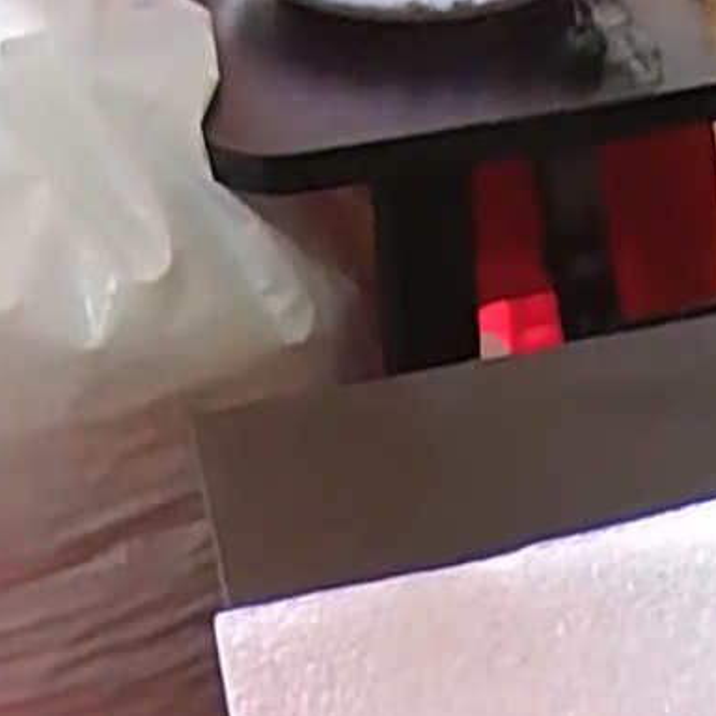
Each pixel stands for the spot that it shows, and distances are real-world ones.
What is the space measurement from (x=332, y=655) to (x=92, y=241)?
0.623 ft

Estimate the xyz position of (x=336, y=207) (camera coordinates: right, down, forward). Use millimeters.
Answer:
(-7, -50, 467)

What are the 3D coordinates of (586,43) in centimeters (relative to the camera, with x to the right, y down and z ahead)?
(7.7, -10.6, 46.6)

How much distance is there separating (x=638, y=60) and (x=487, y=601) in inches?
9.50

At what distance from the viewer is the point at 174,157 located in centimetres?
44.8

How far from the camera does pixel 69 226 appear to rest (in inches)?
16.46

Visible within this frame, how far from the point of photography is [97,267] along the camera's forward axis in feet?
1.376

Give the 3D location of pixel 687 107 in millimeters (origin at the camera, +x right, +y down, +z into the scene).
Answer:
(111, -85, 463)

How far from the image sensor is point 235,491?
0.495 meters

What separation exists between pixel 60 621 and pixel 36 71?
0.190 meters

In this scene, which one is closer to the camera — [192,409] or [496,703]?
[496,703]

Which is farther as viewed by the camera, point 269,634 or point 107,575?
point 107,575

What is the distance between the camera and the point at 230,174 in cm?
47.1

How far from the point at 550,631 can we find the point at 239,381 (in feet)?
0.688

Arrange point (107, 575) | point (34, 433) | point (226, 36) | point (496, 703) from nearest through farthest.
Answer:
point (496, 703), point (34, 433), point (107, 575), point (226, 36)

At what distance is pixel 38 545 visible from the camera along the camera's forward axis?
471 millimetres

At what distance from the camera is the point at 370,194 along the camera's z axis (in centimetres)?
46.1

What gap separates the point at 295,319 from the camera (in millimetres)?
477

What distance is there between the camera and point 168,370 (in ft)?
1.455

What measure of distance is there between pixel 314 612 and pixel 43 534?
0.685 feet

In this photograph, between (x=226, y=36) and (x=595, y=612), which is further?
(x=226, y=36)

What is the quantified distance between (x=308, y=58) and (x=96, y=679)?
252 mm

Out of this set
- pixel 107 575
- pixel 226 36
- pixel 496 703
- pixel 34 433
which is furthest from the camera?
pixel 226 36
